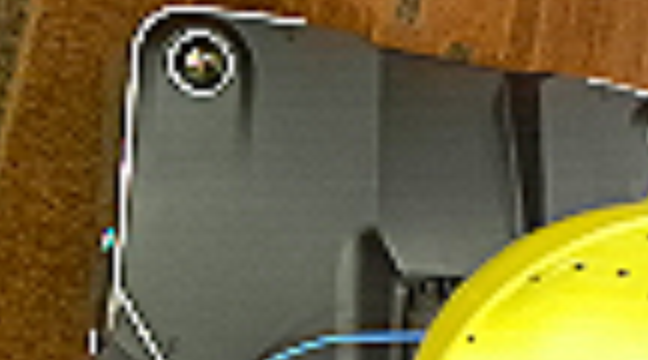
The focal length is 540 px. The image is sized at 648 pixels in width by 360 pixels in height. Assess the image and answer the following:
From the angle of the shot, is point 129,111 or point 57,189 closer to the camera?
point 129,111

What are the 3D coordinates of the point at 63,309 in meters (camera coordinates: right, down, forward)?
(-0.333, 0.165, 0.673)

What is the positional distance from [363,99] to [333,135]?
0.047 m

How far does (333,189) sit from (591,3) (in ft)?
2.586

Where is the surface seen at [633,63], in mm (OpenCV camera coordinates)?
(571, -215, 1045)

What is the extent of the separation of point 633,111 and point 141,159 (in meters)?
0.543

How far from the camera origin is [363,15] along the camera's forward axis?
84.3cm

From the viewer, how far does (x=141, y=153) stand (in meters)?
0.423

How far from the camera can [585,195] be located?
1.958ft

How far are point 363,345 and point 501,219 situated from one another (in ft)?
0.721

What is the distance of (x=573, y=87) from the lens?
0.614 meters

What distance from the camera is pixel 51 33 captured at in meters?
0.686

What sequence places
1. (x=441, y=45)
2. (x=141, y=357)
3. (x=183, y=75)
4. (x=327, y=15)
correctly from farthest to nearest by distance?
(x=441, y=45) → (x=327, y=15) → (x=183, y=75) → (x=141, y=357)

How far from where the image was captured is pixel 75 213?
0.684 metres

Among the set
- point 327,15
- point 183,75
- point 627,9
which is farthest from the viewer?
point 627,9

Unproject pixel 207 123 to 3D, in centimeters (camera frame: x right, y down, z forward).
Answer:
(-9.6, -4.6, 44.6)

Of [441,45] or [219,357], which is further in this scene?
[441,45]

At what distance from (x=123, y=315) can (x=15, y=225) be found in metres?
0.358

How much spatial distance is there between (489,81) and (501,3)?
1.324ft

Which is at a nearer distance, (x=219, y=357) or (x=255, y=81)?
(x=219, y=357)

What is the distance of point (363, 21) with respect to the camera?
2.761 ft

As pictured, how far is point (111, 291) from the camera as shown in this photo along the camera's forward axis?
395mm

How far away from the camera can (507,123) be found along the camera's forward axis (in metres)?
0.595
